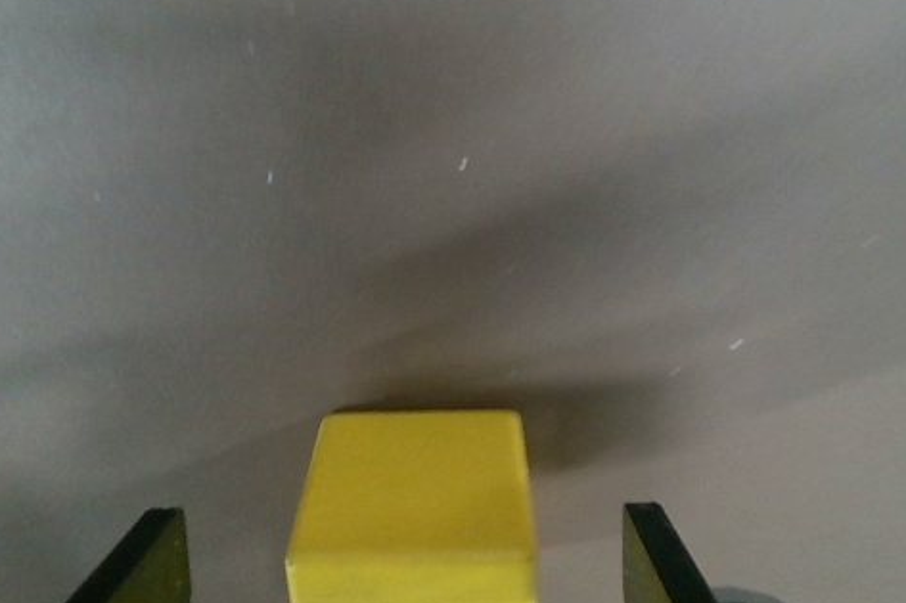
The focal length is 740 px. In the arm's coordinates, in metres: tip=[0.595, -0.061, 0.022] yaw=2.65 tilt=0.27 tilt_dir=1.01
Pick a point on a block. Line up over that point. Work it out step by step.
Block: at (412, 556)
Going straight down, the gripper lands at: (406, 519)
Offset right in the picture ≈ 0.003 m
Offset up in the picture ≈ 0.003 m
Picture right, in the arm's axes = (cos(yaw), sin(yaw)) = (cos(2.65), sin(2.65)) = (-0.882, 0.472)
Picture up, in the arm's axes = (-sin(yaw), cos(yaw)) = (-0.472, -0.882)
Move = offset right × picture right + offset up × picture up = 0.003 × (-0.882, 0.472) + 0.003 × (-0.472, -0.882) = (-0.004, -0.001) m
New position = tip + move = (0.595, -0.061) + (-0.004, -0.001) = (0.591, -0.062) m
Distance to move = √((-0.004)² + (-0.001)²) = 0.004 m
Lined up before moving (within 0.02 m)? 0.004 < 0.02, so yes
